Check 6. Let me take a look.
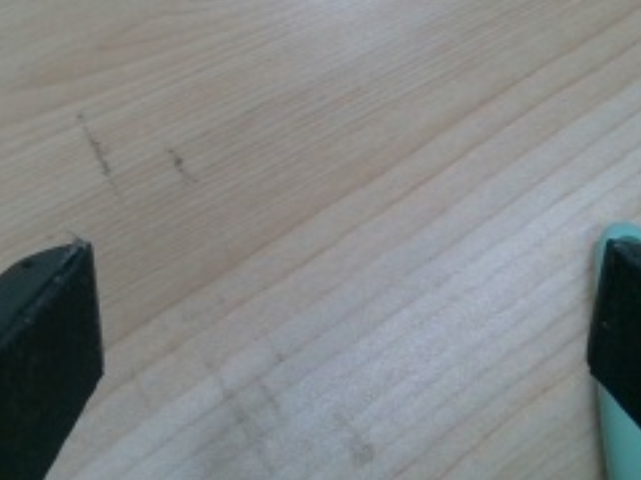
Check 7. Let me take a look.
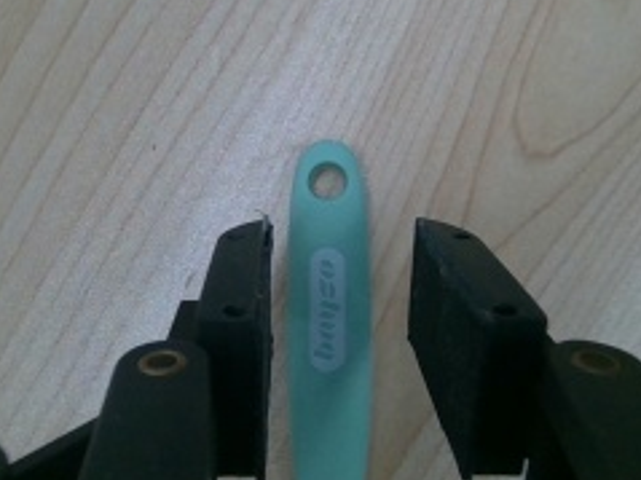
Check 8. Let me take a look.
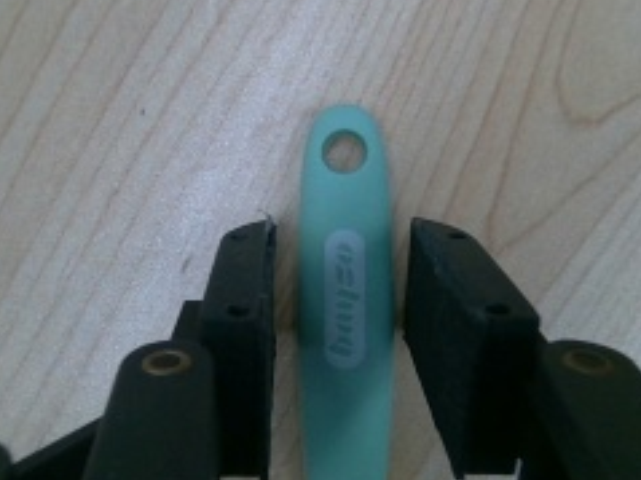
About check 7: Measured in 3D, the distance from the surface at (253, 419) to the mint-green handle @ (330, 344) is 4.7 cm.
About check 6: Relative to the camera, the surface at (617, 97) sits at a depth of 18.5 cm.
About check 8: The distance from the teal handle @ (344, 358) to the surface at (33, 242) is 6.7 cm.
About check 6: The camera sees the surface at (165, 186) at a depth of 18.1 cm.
